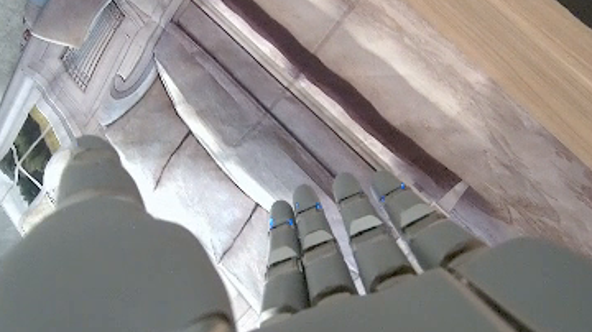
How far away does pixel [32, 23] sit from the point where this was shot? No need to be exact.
877mm
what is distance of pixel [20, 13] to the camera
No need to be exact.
917mm
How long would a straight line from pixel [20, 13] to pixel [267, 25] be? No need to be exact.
691mm
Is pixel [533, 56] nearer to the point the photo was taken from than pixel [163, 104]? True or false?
True
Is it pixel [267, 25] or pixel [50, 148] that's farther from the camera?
Pixel [50, 148]
